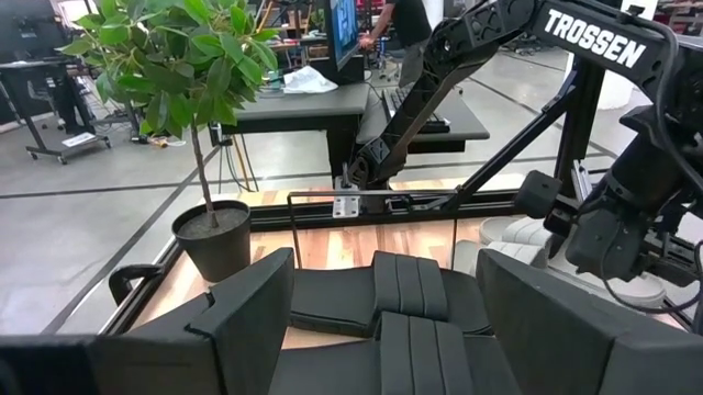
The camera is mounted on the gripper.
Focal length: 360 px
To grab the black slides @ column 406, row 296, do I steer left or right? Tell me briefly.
Relative to my fingers, the black slides @ column 406, row 296 is on my right.

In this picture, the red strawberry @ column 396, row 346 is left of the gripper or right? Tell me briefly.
This photo doesn't show any red strawberry.

